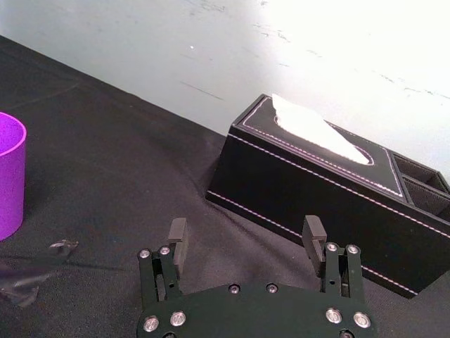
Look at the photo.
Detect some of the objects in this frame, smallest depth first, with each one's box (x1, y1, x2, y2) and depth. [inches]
- purple plastic cup: [0, 112, 27, 240]; 7.7 in
- black leather tissue box: [206, 95, 450, 298]; 9.5 in
- white tissue: [272, 94, 369, 165]; 11.3 in

